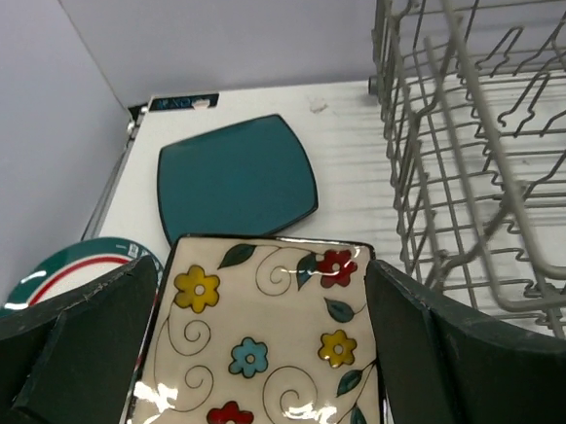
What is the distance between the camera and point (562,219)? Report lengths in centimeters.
I'd estimate 38.6cm.

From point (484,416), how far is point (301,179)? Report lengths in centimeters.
Close to 38.8cm.

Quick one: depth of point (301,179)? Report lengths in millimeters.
That's 446mm.

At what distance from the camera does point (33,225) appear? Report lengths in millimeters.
Estimated at 433mm.

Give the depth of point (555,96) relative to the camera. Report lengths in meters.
Looks like 0.466m.

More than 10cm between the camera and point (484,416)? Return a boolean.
False

